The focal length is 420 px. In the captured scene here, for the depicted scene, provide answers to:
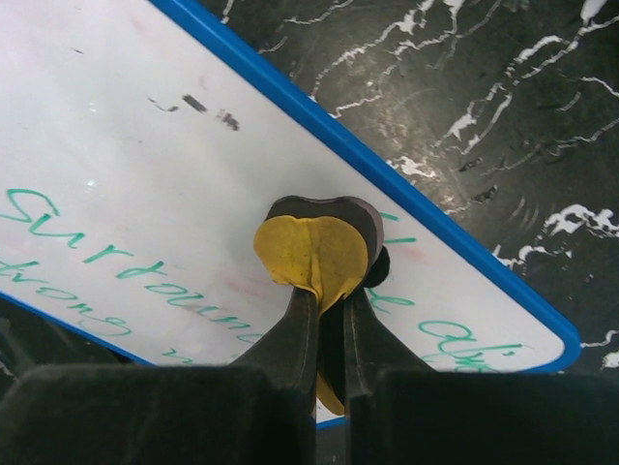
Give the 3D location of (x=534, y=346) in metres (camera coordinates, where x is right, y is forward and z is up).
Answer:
(0.089, 0.159, -0.045)

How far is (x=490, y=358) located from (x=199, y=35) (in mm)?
159

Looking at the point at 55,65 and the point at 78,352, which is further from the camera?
the point at 78,352

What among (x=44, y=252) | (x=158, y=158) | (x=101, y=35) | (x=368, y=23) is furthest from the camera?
(x=368, y=23)

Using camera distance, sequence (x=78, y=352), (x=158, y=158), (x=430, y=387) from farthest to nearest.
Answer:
(x=78, y=352)
(x=158, y=158)
(x=430, y=387)

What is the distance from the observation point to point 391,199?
0.402ft

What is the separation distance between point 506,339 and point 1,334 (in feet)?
1.032

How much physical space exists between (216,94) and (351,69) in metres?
0.152

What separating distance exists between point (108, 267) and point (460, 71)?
0.213m

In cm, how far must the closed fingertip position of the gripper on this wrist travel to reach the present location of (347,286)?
3.3

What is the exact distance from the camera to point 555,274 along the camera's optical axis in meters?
0.260

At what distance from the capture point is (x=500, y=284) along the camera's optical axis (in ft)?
0.457

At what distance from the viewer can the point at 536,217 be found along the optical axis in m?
0.254

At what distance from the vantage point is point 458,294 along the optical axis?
0.147m

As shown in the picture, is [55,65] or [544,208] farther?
[544,208]

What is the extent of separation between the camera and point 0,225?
0.181 metres

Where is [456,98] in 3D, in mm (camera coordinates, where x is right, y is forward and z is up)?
(87, 243, 79)

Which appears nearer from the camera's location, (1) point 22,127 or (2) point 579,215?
(1) point 22,127

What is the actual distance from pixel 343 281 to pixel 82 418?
0.290 feet

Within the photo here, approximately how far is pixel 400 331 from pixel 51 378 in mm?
152

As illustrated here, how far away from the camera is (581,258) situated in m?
0.257

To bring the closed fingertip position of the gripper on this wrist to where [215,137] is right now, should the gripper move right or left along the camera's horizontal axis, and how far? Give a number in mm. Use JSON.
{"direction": "left", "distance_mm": 30}

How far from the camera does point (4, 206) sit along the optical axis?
0.561 ft

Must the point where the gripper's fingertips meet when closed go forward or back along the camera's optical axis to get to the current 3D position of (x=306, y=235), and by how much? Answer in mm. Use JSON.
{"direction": "back", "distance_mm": 30}

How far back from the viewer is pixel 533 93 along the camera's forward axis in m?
0.239

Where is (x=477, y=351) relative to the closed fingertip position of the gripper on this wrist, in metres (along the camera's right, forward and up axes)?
(0.067, 0.020, -0.030)

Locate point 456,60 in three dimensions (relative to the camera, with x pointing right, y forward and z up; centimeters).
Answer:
(8.5, 23.8, 10.0)
